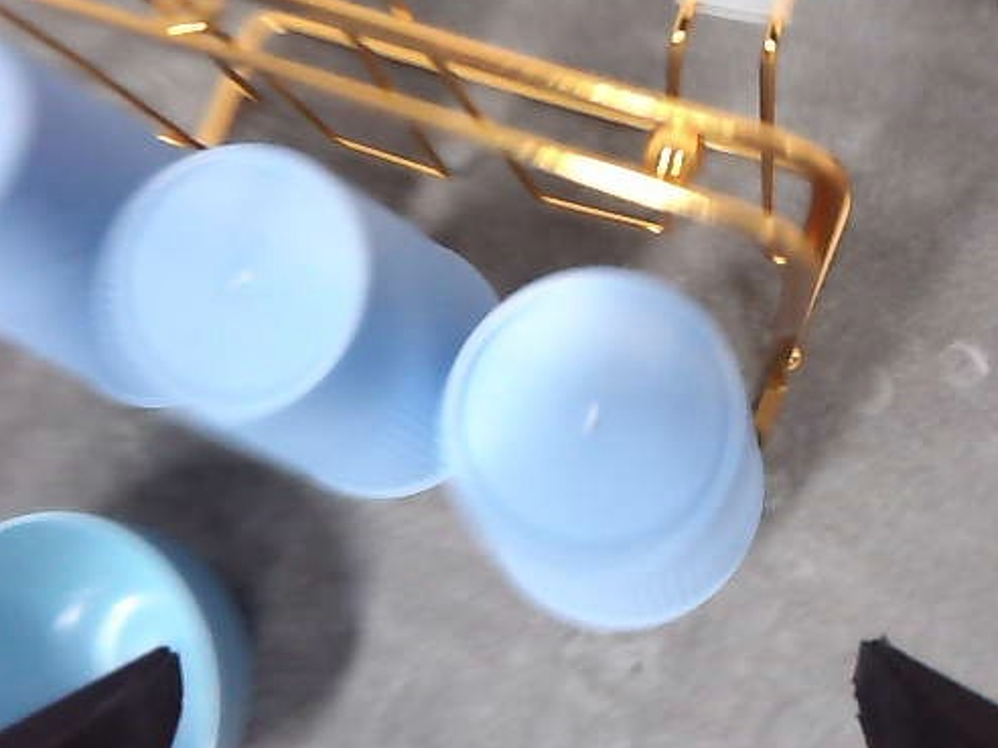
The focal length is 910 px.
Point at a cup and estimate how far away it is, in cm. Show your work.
Pixel: (603, 446)
Endpoints: (560, 272), (640, 626)
Apparent size = √((640 − 560)² + (626 − 272)²) = 363 px
Actual size ≈ 7.0 cm
Distance = focal length × actual size / apparent size = 910 × 7.0 / 363 = 17.5 cm
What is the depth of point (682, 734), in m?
0.30
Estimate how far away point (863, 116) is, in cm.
29.3
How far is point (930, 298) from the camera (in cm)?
28.5
